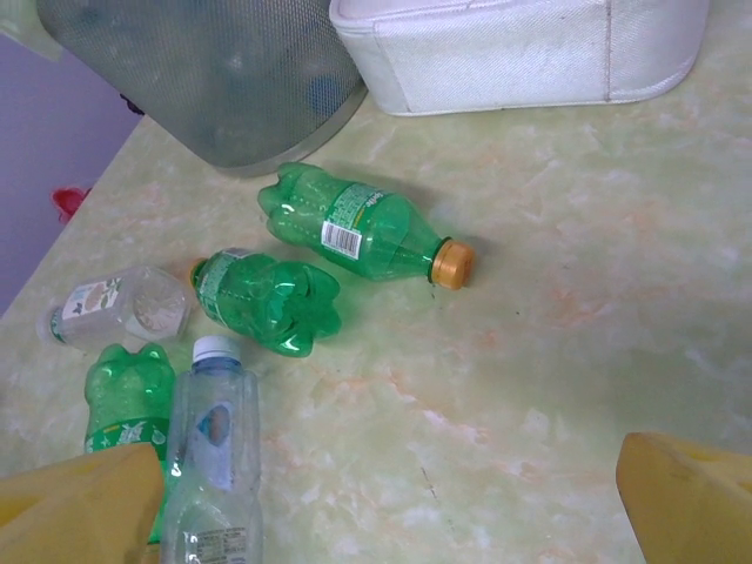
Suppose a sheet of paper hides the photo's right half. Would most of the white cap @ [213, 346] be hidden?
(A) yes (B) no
B
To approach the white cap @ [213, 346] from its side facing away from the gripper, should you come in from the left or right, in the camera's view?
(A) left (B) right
A
